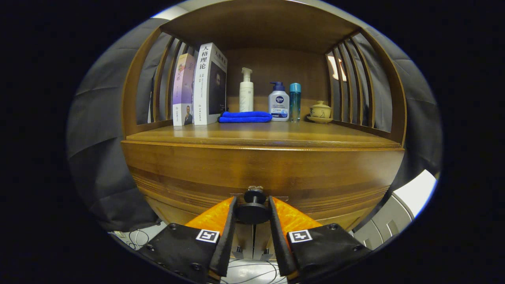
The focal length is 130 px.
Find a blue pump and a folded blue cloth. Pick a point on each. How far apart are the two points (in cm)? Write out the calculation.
Blue pump: at (279, 102), depth ≈ 34.1 cm
Folded blue cloth: at (245, 116), depth ≈ 31.5 cm
Gap in the image plane ≈ 10.8 cm
Depth gap = 34.1 − 31.5 = 2.6 cm
Straight-line distance = √(gap in the image plane² + depth gap²) = √(10.8² + 2.6²) = 11.1 cm
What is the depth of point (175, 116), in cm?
27.1
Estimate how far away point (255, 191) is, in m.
0.131
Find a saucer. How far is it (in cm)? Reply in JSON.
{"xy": [319, 120], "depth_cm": 35.8}
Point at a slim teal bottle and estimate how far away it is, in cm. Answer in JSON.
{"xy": [294, 101], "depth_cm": 35.7}
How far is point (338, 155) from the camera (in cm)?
12.1
